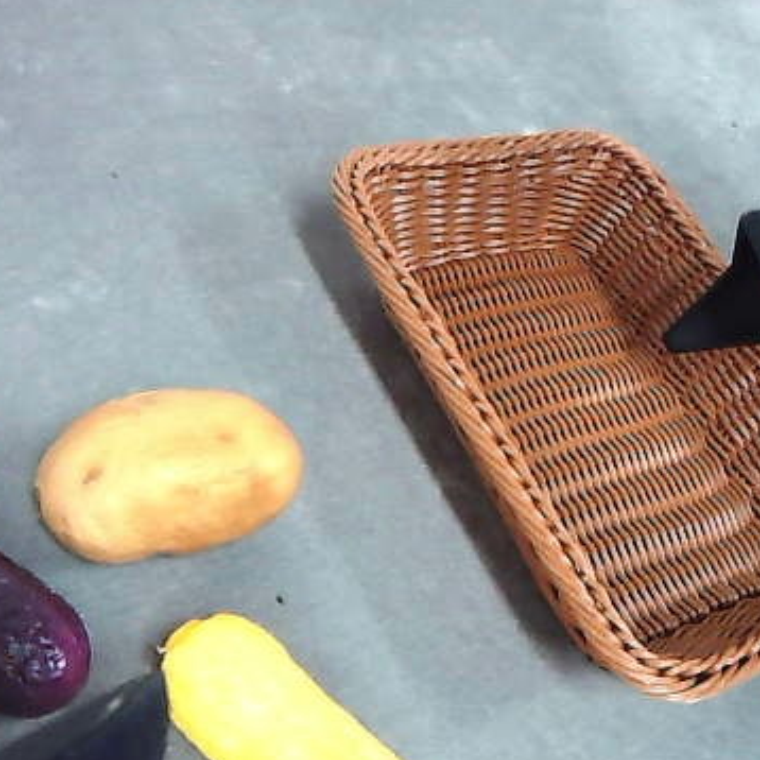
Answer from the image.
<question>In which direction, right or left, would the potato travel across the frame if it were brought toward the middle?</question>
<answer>right</answer>
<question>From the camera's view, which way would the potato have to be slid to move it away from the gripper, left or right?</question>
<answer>left</answer>
